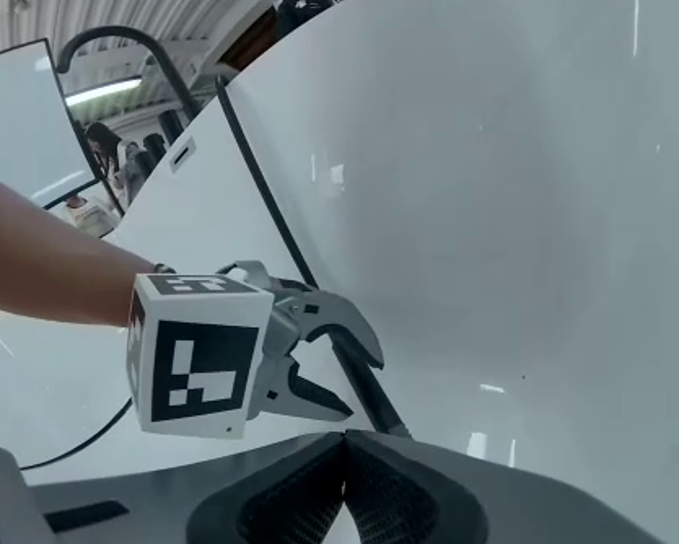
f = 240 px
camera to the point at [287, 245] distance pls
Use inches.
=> 14.2 in.
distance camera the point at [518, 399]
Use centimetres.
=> 22.5 cm.
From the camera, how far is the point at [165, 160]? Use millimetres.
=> 467 mm.
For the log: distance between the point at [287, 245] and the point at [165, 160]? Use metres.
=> 0.387 m.
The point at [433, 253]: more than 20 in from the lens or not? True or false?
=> False.
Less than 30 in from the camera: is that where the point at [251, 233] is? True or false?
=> True.
